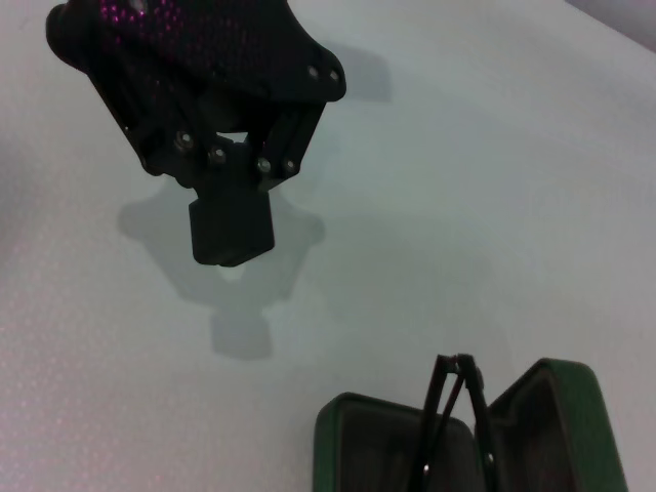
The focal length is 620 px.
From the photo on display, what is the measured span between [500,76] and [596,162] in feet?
0.33

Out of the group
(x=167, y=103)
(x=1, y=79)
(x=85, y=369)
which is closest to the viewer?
(x=167, y=103)

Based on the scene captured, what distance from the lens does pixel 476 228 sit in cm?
37.5

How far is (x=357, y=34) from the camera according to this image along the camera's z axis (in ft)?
1.41

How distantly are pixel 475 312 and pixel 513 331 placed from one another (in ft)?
0.08

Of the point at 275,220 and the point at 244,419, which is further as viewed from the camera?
the point at 275,220

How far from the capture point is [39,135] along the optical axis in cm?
27.3

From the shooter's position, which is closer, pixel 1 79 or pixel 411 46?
pixel 1 79

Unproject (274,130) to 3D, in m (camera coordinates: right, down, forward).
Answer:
(-0.019, -0.037, 0.194)

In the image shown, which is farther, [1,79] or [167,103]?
[1,79]

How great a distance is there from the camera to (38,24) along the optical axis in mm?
306

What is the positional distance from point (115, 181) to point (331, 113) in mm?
144

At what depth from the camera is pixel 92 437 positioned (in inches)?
8.57

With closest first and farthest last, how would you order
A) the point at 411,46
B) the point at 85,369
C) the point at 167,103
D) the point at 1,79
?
1. the point at 167,103
2. the point at 85,369
3. the point at 1,79
4. the point at 411,46

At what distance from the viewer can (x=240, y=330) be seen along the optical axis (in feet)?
0.87

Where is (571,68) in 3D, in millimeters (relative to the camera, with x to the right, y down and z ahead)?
(211, -160, 558)

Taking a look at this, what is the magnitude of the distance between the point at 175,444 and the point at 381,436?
0.08 meters

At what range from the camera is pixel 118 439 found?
0.22m

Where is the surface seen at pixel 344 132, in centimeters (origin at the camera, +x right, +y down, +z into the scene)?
(0.6, -6.8, 36.8)

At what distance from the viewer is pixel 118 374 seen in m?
0.23

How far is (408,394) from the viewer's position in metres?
0.29

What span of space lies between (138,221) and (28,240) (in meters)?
0.04

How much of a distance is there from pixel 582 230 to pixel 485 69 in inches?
5.91
